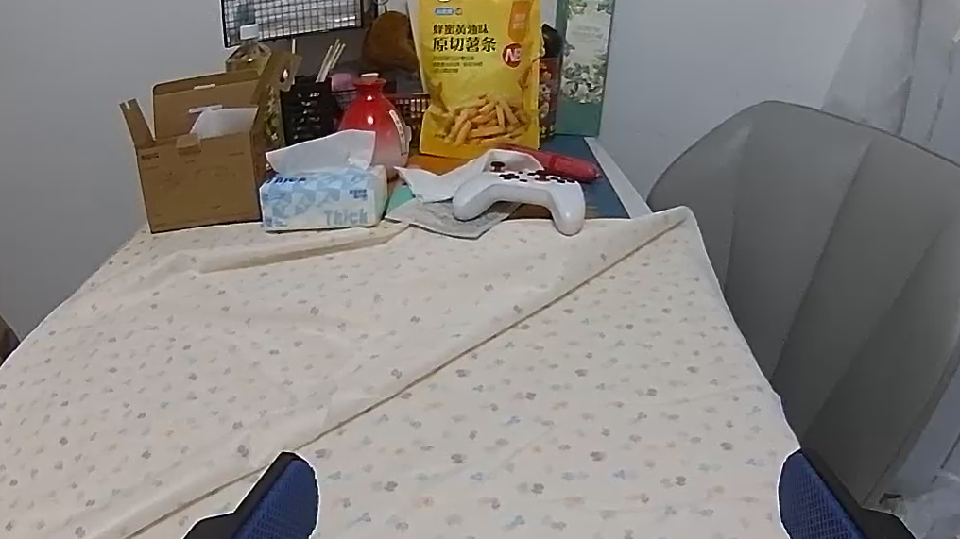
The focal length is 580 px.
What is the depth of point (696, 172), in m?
0.768
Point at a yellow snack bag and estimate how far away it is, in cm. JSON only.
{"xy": [485, 68], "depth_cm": 82.8}
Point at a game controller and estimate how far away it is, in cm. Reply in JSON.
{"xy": [522, 195], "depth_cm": 66.6}
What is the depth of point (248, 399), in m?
0.384
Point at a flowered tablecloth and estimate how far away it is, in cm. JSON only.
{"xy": [452, 446], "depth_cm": 36.6}
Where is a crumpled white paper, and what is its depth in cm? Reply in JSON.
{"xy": [442, 181], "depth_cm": 71.9}
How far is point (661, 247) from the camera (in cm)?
64.4
